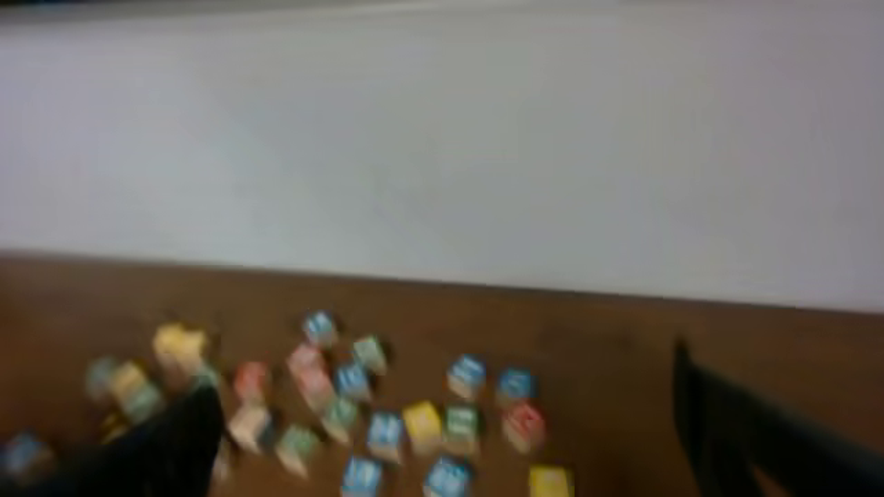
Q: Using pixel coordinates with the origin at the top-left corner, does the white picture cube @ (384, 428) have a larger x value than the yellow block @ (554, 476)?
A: no
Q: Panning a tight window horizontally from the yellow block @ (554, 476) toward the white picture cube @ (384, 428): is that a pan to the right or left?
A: left
